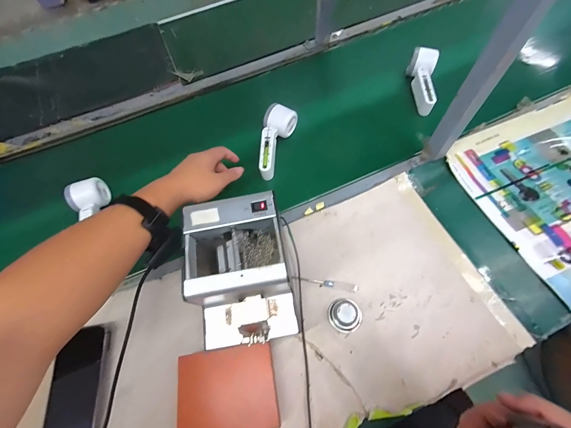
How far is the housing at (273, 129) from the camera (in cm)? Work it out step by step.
Endpoints: (292, 109), (261, 176)
True size ≈ 15.1 cm
Size in pixels = √((292 - 261)² + (176 - 109)²) = 74 px
Focal length ≈ 270 px
Depth = focal length × true size / size in pixels = 270 × 15.1 / 74 = 55.1 cm
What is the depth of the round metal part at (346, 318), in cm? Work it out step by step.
Endpoints: (344, 298), (344, 333)
True size ≈ 5.2 cm
Size in pixels = 333 - 298 = 35 px
Depth = focal length × true size / size in pixels = 270 × 5.2 / 35 = 40.1 cm
